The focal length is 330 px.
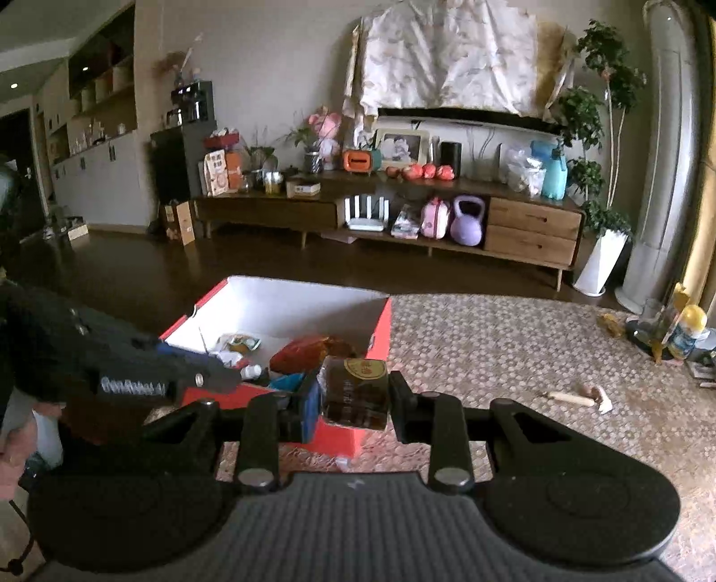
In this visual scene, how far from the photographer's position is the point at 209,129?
2187 millimetres

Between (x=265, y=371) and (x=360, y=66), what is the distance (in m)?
1.837

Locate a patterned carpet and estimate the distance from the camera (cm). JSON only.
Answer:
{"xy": [492, 340], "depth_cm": 54.9}

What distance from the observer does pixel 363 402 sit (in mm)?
123

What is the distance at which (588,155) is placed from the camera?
4.488 feet

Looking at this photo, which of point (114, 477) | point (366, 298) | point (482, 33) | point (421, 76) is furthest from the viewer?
point (421, 76)

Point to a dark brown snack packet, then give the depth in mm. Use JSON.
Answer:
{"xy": [356, 390], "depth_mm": 125}

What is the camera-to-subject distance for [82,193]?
2850 mm

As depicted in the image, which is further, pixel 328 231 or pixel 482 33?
pixel 328 231

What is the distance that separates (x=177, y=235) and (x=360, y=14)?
204.9 cm

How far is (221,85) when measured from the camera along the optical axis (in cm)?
206.7

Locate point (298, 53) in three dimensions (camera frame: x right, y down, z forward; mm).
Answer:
(-374, -1647, 1787)

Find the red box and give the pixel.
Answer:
(382, 332)

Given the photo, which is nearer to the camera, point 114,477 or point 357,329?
point 114,477

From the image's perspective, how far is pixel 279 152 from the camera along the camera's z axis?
2208 mm

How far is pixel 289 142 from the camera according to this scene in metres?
2.135

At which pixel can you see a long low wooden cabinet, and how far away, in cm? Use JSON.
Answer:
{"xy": [532, 228], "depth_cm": 151.7}

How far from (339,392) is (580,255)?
1908 mm

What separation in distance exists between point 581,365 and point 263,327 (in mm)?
561

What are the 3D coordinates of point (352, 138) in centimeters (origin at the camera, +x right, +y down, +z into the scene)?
(-0.7, -94.8, 182.1)

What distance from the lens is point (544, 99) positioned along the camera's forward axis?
134.6 centimetres
